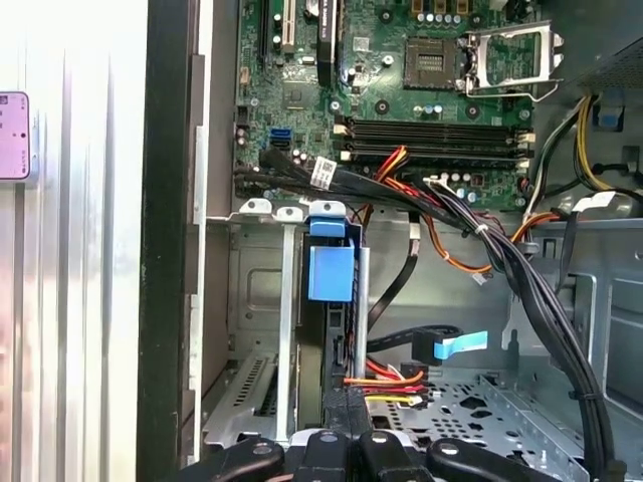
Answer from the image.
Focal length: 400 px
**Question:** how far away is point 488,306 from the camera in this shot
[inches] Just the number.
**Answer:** 13.8

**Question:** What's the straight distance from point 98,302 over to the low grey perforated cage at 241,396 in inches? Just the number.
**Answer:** 7.1

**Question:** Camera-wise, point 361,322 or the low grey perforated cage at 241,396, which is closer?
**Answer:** point 361,322

